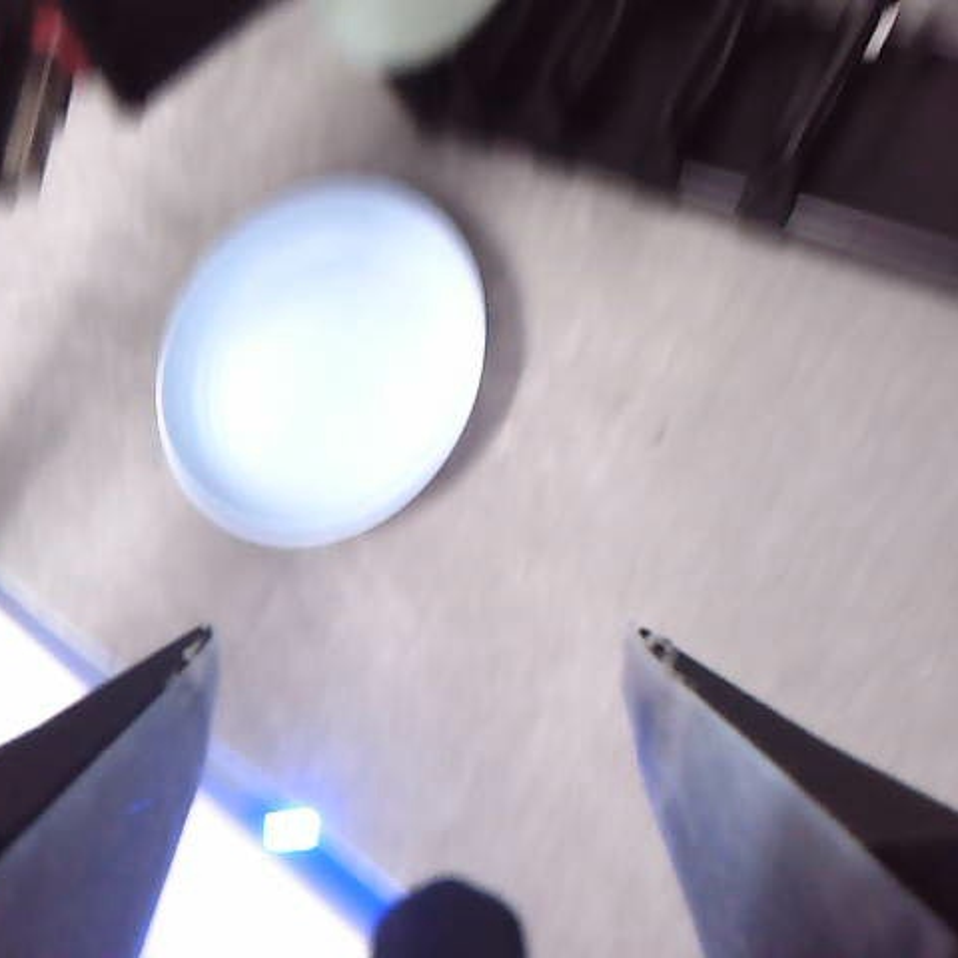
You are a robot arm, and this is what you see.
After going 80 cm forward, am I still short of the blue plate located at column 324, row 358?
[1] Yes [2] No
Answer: [2]
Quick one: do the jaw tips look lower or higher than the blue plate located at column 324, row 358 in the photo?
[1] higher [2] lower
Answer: [2]
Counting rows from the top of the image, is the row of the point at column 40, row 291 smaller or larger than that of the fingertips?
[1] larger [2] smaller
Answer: [2]
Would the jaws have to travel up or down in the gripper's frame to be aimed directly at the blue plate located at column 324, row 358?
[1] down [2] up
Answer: [1]
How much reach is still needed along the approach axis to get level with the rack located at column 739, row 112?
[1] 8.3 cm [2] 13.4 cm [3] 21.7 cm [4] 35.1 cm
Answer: [4]
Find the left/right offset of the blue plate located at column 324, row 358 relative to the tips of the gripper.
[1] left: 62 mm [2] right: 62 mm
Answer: [1]
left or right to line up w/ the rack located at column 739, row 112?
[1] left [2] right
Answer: [2]
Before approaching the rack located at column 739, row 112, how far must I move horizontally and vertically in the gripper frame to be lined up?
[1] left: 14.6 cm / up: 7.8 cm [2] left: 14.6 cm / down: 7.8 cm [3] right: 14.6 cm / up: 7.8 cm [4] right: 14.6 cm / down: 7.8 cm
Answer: [3]
